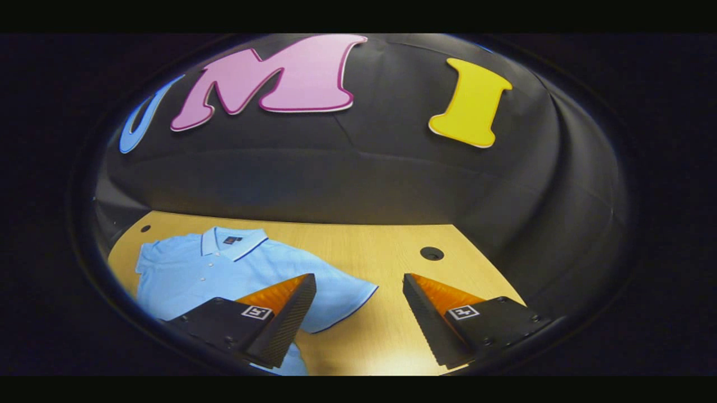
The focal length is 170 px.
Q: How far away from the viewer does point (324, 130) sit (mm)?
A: 255 mm
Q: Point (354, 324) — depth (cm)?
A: 19.2 cm
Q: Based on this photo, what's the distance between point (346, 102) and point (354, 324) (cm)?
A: 38.9 cm
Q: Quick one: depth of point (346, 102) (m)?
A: 0.214 m
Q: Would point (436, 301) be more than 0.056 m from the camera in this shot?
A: Yes
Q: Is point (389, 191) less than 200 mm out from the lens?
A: No
